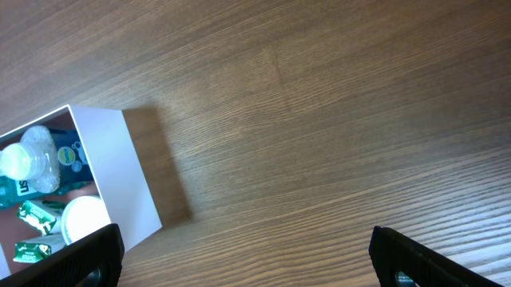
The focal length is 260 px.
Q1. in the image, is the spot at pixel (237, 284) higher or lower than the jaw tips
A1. Lower.

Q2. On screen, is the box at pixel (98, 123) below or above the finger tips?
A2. Above.

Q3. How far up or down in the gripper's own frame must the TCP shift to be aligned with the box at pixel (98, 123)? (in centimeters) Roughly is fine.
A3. Down 5 centimeters.

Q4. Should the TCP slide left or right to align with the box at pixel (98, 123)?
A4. Left.

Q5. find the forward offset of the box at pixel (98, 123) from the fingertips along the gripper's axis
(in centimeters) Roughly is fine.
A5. ~24 centimeters.

